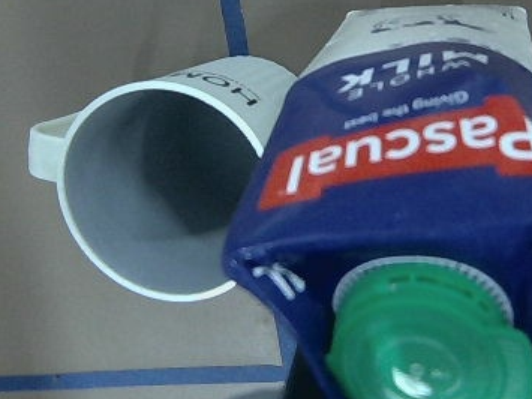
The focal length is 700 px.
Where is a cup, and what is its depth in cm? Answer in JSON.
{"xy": [152, 164], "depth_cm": 30.8}
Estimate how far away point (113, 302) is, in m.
0.375
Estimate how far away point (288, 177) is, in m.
0.138
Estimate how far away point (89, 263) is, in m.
0.373
